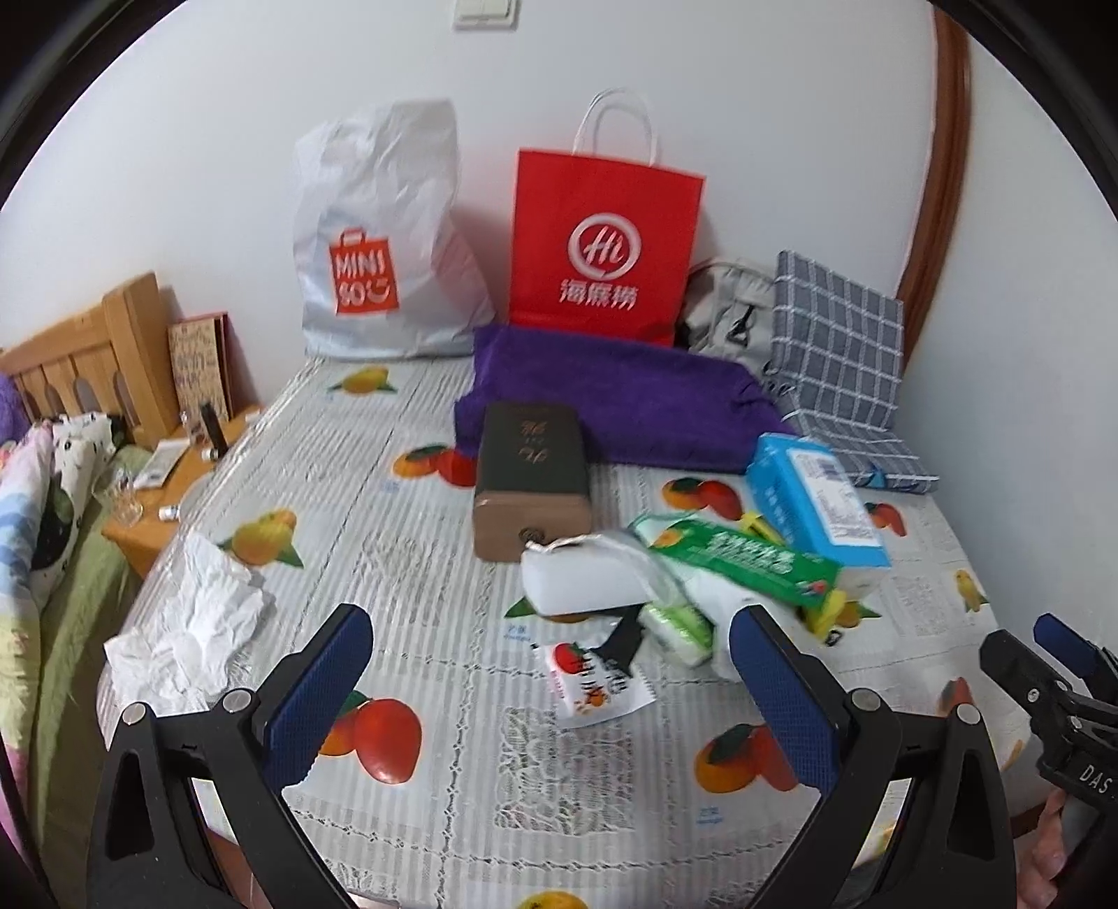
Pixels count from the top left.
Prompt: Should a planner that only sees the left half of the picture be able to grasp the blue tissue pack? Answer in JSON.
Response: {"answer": "no"}

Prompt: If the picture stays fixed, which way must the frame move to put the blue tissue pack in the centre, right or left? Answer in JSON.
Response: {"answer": "right"}

